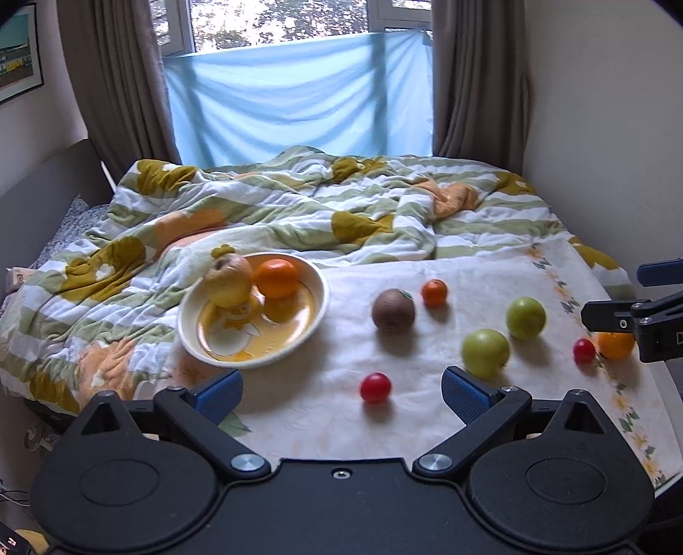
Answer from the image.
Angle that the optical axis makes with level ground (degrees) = 41°
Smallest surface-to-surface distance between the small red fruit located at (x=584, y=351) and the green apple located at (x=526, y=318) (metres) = 0.05 metres
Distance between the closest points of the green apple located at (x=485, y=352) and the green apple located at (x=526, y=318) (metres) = 0.05 metres
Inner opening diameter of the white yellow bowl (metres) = 0.18 metres
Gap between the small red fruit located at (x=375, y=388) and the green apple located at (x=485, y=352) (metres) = 0.08 metres
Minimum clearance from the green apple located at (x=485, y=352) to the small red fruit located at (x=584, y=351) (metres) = 0.11 metres
